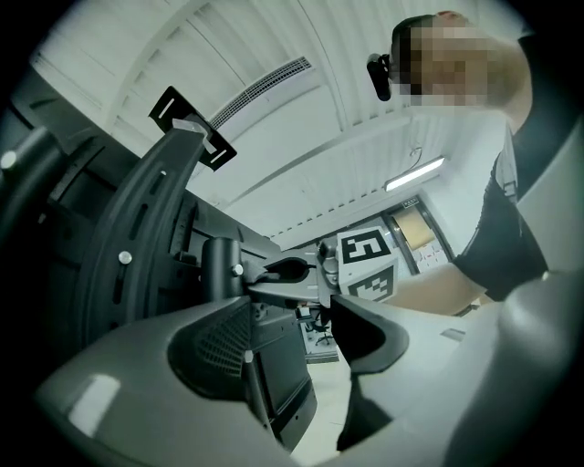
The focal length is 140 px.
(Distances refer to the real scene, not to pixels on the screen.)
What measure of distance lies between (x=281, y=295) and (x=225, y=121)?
4.034 ft

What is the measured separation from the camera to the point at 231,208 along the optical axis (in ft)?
6.207

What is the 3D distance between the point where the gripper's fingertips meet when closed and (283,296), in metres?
0.056

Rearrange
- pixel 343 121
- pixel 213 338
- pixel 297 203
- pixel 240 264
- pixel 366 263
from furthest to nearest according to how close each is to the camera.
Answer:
pixel 297 203, pixel 343 121, pixel 240 264, pixel 366 263, pixel 213 338

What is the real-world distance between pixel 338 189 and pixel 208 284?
252.0 centimetres

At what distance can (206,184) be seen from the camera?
1290 millimetres

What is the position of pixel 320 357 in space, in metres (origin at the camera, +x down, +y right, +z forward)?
(2.689, 0.624, 2.302)

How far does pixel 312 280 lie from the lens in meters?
0.169

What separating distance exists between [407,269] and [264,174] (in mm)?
3066

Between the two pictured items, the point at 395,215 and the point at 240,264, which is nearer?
the point at 240,264

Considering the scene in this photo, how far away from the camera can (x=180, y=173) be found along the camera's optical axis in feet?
0.538

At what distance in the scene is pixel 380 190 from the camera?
8.418ft

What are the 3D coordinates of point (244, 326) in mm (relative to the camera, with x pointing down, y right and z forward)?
(64, -32, 80)

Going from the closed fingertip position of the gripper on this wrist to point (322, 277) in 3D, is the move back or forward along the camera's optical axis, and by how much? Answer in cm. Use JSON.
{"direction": "forward", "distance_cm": 5.7}

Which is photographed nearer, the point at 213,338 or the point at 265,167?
the point at 213,338

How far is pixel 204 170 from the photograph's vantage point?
1.142 metres

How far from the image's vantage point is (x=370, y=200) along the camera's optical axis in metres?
2.613

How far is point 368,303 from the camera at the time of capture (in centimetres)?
6.7

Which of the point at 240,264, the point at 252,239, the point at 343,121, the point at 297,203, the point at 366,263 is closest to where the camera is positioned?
the point at 366,263

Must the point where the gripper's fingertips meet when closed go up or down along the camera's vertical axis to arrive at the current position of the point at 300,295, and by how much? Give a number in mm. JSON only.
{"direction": "down", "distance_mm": 23}

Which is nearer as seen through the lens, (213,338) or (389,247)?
(213,338)

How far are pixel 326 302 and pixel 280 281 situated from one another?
64mm

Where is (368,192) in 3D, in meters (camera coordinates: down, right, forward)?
(-0.801, 1.591, 2.592)

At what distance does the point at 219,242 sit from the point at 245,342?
0.114m

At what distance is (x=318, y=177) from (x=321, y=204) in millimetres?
741

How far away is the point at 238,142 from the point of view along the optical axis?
3.333 feet

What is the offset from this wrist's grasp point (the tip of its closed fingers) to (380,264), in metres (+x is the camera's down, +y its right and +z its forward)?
(-0.020, 0.080, 0.009)
